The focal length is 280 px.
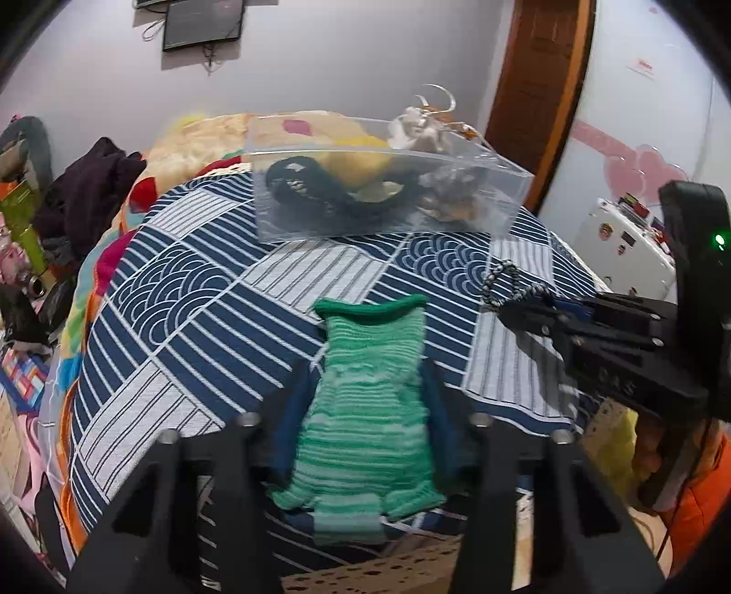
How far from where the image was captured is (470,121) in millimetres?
1859

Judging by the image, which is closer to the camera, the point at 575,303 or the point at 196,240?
the point at 575,303

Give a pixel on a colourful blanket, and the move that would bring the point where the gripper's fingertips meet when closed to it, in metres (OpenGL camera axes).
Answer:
(197,142), offset (-0.433, 0.427, -0.414)

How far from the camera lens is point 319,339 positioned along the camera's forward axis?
145mm

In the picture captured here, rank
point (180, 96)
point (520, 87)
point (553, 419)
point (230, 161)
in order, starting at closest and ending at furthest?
point (553, 419) → point (230, 161) → point (180, 96) → point (520, 87)

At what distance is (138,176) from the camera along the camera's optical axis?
0.451 metres

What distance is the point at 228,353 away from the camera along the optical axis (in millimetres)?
128

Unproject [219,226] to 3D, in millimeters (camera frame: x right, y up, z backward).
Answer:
(-118, 56, -200)

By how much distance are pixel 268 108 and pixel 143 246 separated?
1449 millimetres

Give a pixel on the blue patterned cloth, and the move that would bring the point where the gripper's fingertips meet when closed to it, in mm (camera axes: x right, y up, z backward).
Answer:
(192, 293), offset (-107, 36, -19)

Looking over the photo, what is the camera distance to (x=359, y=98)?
4.578ft

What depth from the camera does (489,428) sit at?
70 millimetres

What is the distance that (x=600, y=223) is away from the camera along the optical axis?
0.609 m

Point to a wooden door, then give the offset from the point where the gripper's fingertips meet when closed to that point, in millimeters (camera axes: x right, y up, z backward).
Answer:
(539, 92), offset (1225, 1475, -1173)

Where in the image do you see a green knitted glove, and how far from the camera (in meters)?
(366, 411), 0.091 meters

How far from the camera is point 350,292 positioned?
0.568 feet

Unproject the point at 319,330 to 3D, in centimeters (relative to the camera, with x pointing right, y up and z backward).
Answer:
(-2.5, -1.9, -14.9)

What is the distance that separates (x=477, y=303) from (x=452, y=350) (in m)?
0.050

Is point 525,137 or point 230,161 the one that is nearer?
point 230,161

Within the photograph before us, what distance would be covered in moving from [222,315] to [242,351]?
0.028m

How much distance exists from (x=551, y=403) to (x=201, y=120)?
37.29 inches
